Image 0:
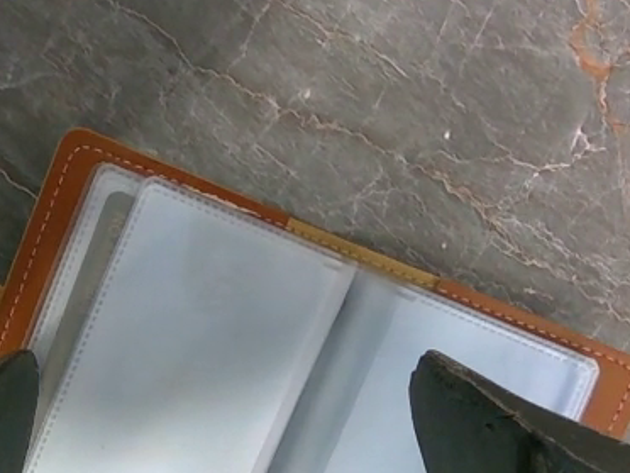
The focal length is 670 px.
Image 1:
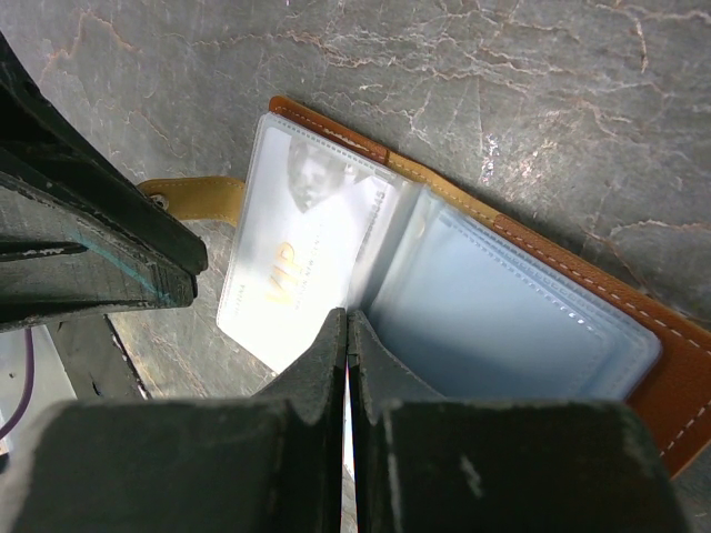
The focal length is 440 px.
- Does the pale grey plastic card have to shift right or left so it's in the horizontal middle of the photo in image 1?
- Left.
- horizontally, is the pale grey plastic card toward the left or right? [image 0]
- Left.
